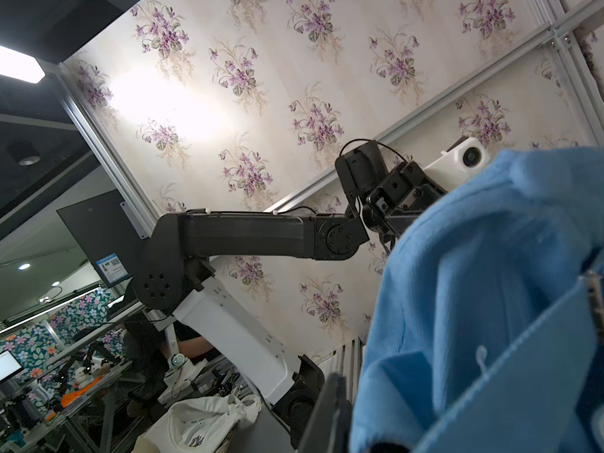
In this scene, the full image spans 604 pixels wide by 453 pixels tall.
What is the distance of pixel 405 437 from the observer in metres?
0.063

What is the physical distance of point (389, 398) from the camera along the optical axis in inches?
2.97

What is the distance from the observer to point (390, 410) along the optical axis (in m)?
0.071

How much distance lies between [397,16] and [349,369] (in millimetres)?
761

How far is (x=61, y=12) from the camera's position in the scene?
2319mm

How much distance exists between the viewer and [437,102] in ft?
2.015

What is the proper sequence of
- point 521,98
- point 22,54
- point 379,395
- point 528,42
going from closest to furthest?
point 379,395 → point 528,42 → point 521,98 → point 22,54

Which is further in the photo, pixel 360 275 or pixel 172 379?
pixel 172 379

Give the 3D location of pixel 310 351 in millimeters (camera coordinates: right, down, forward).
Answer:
(32, 319, 819)

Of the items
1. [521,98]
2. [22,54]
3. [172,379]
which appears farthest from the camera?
[172,379]

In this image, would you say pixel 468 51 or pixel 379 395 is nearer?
pixel 379 395

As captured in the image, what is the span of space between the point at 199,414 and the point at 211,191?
1.692ft

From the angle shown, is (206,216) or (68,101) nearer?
(206,216)

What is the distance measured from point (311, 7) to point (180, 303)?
633mm

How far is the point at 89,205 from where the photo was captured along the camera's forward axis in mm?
882

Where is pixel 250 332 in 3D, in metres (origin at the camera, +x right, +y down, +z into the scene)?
(-0.071, 0.148, 0.463)

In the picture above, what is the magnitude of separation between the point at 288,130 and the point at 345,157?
0.358m

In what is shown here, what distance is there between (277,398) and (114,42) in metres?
0.817

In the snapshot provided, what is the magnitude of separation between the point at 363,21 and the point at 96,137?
0.685 m

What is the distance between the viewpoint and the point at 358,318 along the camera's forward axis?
0.773 metres

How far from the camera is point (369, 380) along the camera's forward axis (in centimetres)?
8.5

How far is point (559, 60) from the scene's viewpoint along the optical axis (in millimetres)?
556

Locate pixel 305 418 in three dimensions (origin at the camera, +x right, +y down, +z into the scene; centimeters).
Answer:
(0.9, 27.2, 45.6)
